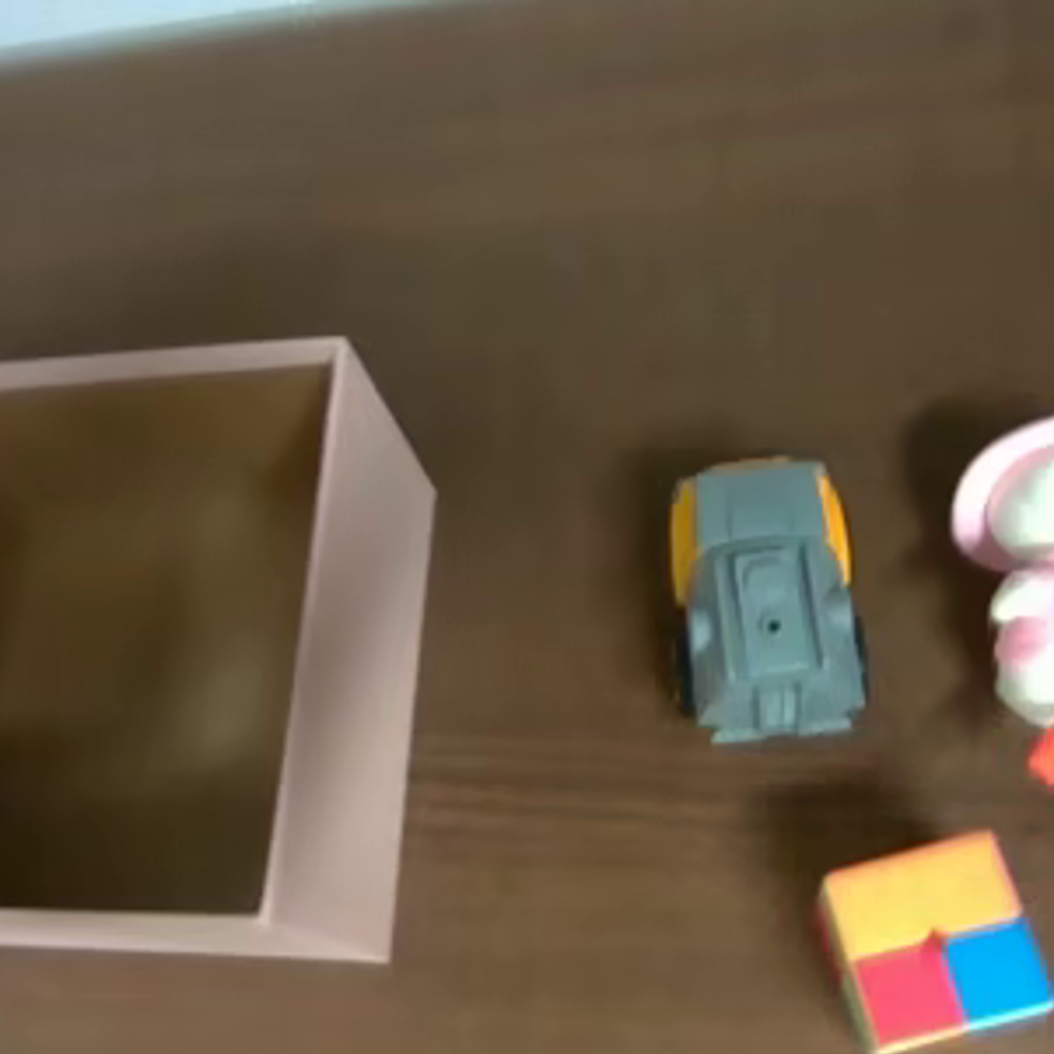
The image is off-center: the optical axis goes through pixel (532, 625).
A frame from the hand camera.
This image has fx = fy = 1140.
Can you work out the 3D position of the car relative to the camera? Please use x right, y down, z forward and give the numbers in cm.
(7.1, 0.8, 33.7)

